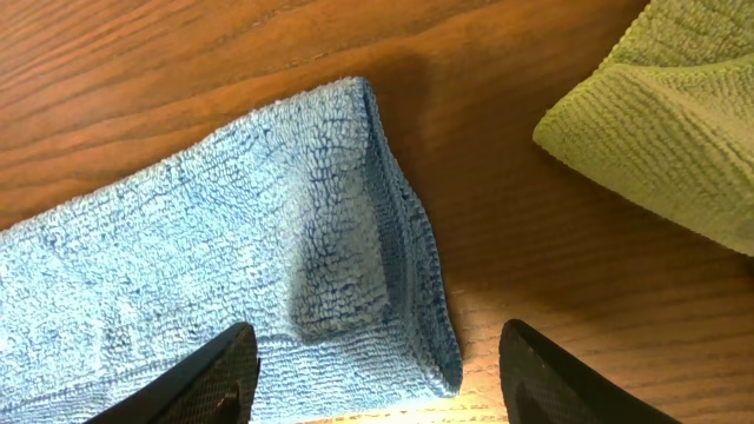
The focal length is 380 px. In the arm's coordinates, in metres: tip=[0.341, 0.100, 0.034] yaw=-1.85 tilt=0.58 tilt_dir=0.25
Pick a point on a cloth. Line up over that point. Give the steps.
Cloth: pixel (265, 231)
Where the gripper would land: (399, 327)
Gap right in the image ≈ -0.051 m
Gap up in the image ≈ 0.030 m
Image right, in the arm's axes = (cos(yaw), sin(yaw)) = (cos(-1.85), sin(-1.85)) = (-0.276, -0.961)
Image up, in the arm's axes = (-sin(yaw), cos(yaw)) = (0.961, -0.276)
Move = gap right × image right + gap up × image up = -0.051 × (-0.276, -0.961) + 0.030 × (0.961, -0.276) = (0.043, 0.041) m
New position = tip + move = (0.341, 0.100) + (0.043, 0.041) = (0.384, 0.141) m
Distance to move = √(0.043² + 0.041²) = 0.059 m
Lined up already (within 0.02 m)? 0.059 ≥ 0.02, so no
